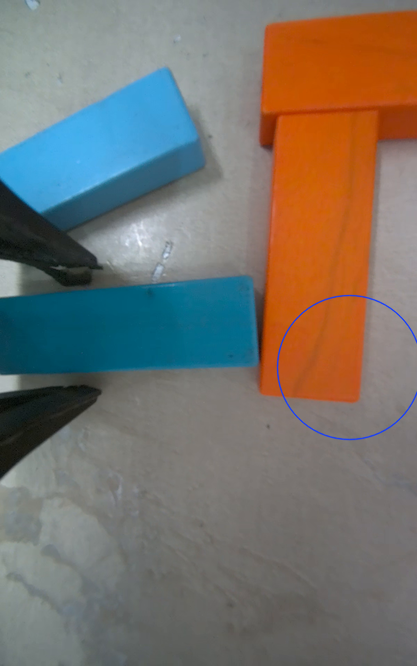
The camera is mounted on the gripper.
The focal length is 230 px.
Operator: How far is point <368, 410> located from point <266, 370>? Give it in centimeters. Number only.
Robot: 4.1
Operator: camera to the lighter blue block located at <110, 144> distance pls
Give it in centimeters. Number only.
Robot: 8.1
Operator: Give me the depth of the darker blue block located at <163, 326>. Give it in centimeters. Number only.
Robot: 7.7
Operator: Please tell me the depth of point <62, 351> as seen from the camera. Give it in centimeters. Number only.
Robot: 8.0
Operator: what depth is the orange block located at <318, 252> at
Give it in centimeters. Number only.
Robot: 7.4
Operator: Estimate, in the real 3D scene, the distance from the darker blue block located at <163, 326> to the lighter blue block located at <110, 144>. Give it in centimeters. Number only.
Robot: 6.6
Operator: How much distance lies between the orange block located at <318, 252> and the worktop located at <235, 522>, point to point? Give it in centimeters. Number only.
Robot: 10.4
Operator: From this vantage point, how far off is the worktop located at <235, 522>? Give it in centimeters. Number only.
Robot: 9.1
